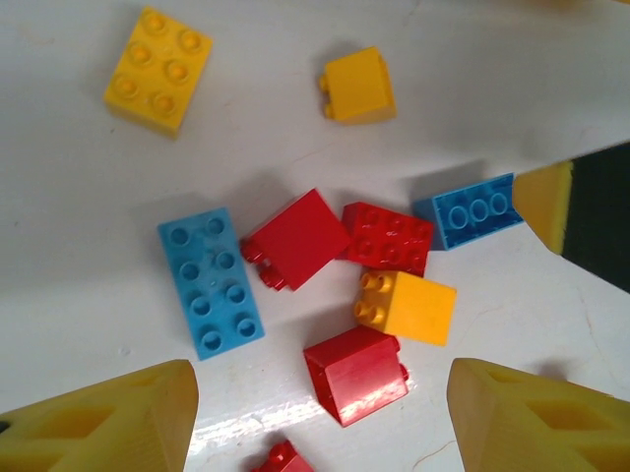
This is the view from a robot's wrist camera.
Query: Sweeping your eyes across this photo in one direction, from which side, right or left, should you start so that the light-blue eight-stud brick at (212, 283) is seen before the yellow cube brick at (407, 306)?
Result: left
Query: Suppose the yellow cube brick at (407, 306) slid a tiny bit right within the picture. Would its on-screen distance from the light-blue eight-stud brick at (212, 283) grow?
Result: yes
